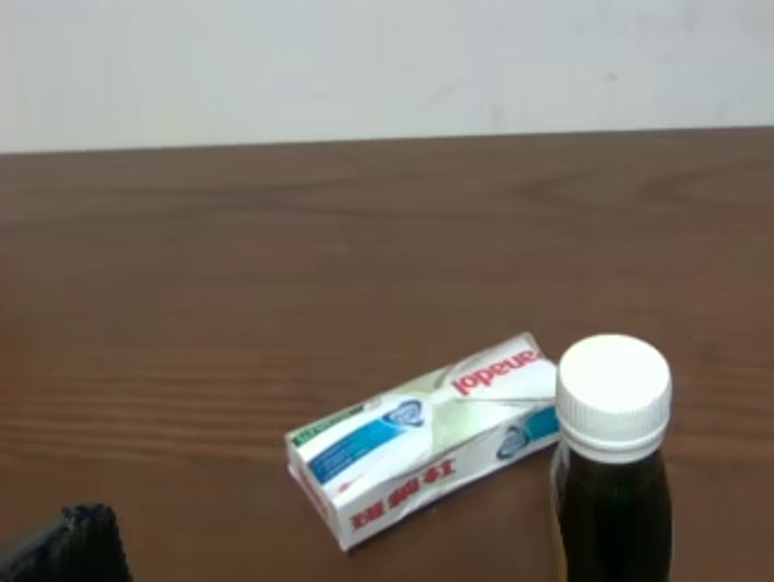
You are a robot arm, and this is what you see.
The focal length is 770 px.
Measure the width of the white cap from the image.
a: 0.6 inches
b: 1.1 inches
b
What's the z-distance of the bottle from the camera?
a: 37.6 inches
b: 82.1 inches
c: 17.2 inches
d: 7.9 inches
d
